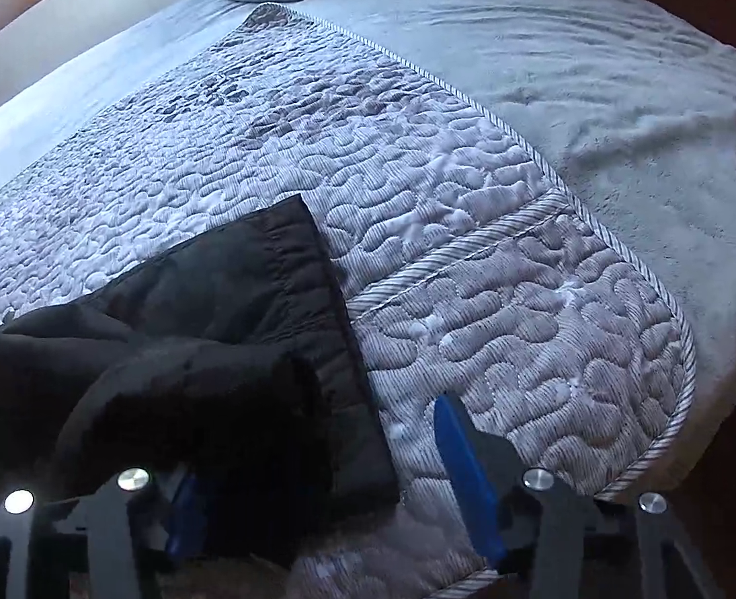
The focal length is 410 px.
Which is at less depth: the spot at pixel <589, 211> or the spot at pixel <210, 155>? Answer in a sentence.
The closer one is the spot at pixel <589, 211>.

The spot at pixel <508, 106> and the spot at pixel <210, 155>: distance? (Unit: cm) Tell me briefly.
Estimated: 28.3 centimeters.

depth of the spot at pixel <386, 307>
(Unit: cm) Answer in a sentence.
Its depth is about 23.5 centimeters.

